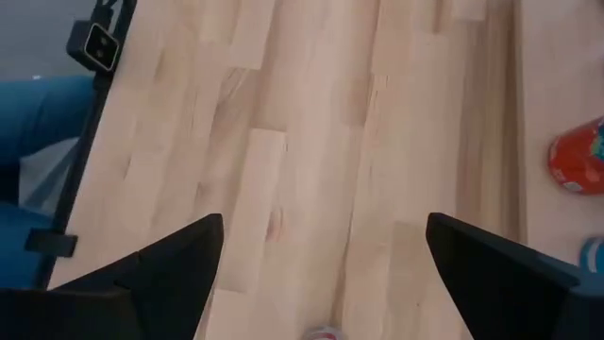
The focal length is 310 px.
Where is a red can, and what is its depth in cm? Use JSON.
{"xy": [577, 155], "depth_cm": 26.1}
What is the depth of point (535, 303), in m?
0.064
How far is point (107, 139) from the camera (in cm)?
38.5
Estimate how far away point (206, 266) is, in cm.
9.1
